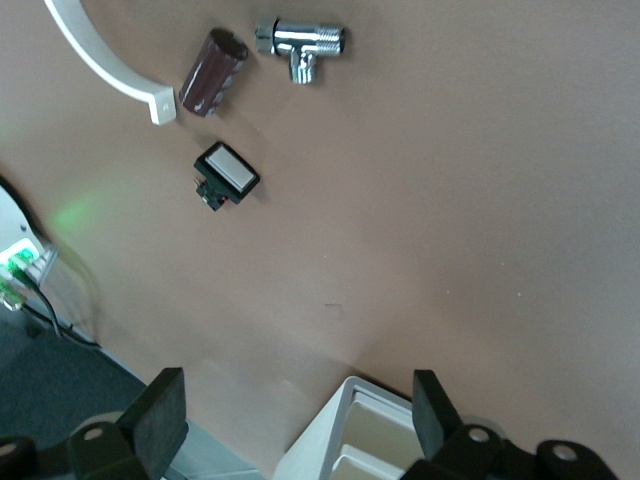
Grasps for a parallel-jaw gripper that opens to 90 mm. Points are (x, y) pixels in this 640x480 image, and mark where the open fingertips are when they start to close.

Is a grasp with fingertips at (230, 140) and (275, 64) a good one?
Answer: No

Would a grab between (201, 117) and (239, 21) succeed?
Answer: Yes

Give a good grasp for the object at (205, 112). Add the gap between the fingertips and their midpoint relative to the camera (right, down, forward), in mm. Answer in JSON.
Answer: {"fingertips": [[194, 50], [243, 96]], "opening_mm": 49, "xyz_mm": [-80, -131, 297]}

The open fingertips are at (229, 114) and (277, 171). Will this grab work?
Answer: No

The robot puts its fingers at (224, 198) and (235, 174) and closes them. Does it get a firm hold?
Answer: No

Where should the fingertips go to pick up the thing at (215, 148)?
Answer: [[217, 215], [244, 149]]

